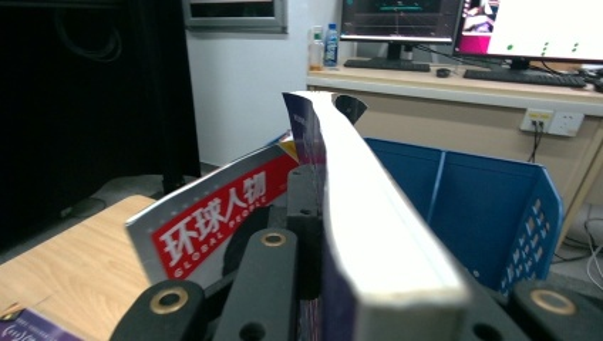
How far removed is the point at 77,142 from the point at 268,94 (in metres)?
0.969

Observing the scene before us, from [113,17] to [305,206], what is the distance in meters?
1.764

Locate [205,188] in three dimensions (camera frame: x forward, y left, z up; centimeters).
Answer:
(24.6, 7.6, -1.4)

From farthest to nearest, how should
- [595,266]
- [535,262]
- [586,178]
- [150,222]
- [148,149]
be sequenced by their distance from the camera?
[148,149]
[595,266]
[586,178]
[535,262]
[150,222]

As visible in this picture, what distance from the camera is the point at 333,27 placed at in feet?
5.145

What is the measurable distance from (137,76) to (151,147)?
39.6 cm

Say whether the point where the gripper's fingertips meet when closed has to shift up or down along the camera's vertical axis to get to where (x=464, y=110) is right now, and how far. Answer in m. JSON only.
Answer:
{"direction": "up", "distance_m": 0.261}

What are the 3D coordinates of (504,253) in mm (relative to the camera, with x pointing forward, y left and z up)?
(320, -212, -87)

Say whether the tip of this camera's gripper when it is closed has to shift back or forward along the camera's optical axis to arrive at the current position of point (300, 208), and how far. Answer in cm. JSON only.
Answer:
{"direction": "back", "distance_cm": 2.0}

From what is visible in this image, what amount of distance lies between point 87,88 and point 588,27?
222.6 centimetres

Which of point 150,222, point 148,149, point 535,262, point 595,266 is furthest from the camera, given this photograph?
point 148,149

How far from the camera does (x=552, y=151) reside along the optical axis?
4.015ft

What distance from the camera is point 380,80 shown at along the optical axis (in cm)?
139.1

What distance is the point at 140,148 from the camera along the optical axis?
70.94 inches

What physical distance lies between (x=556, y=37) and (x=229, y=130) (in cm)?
167.8

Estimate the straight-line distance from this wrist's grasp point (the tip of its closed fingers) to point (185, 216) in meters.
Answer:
0.156

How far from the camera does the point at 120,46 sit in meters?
1.502

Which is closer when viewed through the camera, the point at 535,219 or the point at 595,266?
the point at 535,219

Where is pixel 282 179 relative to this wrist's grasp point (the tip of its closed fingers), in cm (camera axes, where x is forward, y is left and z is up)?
(22.2, 2.9, -0.4)

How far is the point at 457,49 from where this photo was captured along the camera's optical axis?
5.043 ft

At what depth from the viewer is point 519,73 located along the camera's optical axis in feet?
4.634

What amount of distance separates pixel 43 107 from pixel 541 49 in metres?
2.214

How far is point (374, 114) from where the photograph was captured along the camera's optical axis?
1.474 m

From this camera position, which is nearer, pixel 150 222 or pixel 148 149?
pixel 150 222

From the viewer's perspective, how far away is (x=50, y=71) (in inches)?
51.48

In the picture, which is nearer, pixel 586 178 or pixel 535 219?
pixel 535 219

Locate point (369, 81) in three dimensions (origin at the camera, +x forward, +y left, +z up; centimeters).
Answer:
(139.9, -31.0, 40.2)
